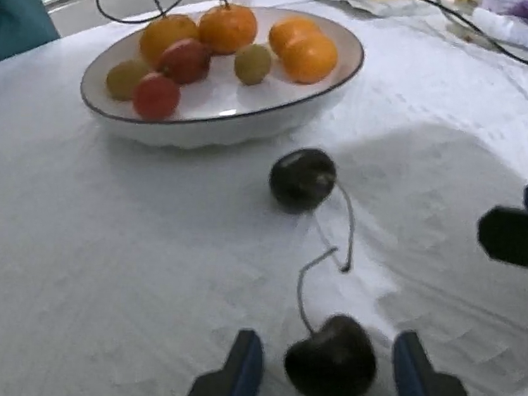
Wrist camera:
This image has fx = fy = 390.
Q1. Would a person carrying the plate at column 209, row 101 over to the dark fruit at column 304, row 178 have to move it toward the right or the left side of the photo?
A1. right

Q2. Someone wants to drag the plate at column 209, row 101 to the large orange at column 308, row 57. Do they drag it right or left in the picture?
A2. right

Q3. Quick one: the dark fruit at column 304, row 178 narrower than 0.05 metres? Reply YES or NO.
A3. YES

Q4. On screen, must the dark fruit at column 304, row 178 move down or up to reach the plate at column 209, row 101?
A4. up

Q5. Toward the dark fruit at column 304, row 178, does the large orange at column 308, row 57 need to move up or down in the image?
A5. down

